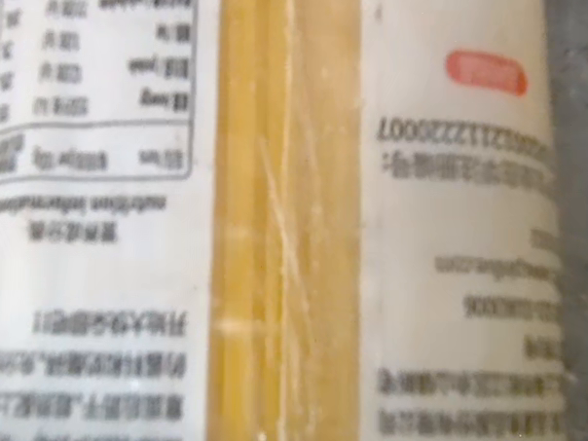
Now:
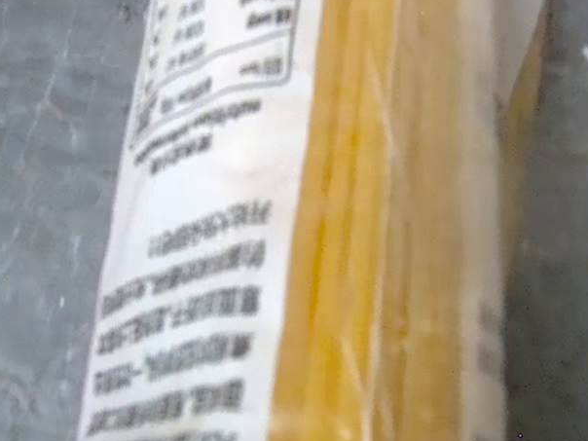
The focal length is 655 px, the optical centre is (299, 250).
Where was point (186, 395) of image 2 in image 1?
moved
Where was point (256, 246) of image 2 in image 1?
moved
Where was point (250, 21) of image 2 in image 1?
moved
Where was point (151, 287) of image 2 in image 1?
moved
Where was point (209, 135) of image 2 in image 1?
moved
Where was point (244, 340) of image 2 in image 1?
moved
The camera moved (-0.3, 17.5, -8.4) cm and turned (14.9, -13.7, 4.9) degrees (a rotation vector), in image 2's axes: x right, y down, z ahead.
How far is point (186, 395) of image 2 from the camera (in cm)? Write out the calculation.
Match in image 1: it moved, so can't triangulate
Depth by eye ≈ 6.3 cm
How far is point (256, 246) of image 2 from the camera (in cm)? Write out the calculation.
Match in image 1: it moved, so can't triangulate
Depth by eye ≈ 6.7 cm
